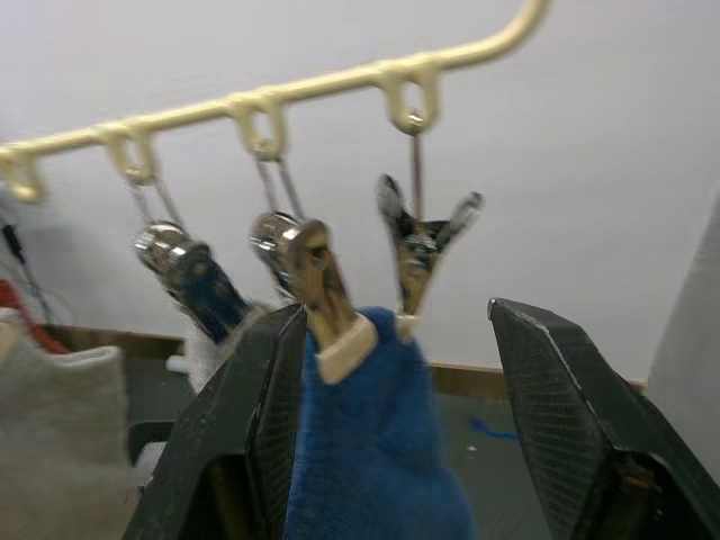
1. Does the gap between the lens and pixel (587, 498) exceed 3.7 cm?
Yes.
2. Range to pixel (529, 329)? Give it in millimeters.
Roughly 85 mm.
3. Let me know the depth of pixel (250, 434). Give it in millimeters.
Maybe 62 mm.
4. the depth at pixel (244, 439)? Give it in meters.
It's about 0.061 m away.
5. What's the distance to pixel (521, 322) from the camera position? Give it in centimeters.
The depth is 8.9 cm.
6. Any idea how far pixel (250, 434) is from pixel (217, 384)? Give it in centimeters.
1.3 cm
